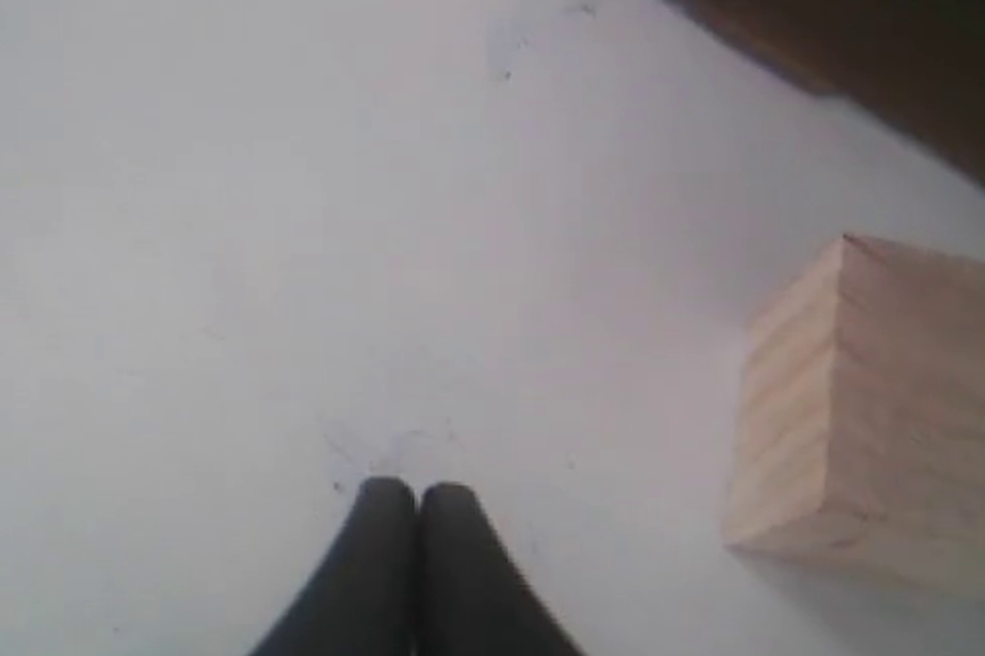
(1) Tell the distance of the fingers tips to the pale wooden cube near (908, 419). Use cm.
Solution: approx. 12.8cm
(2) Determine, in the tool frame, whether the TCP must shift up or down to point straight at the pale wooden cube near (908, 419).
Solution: down
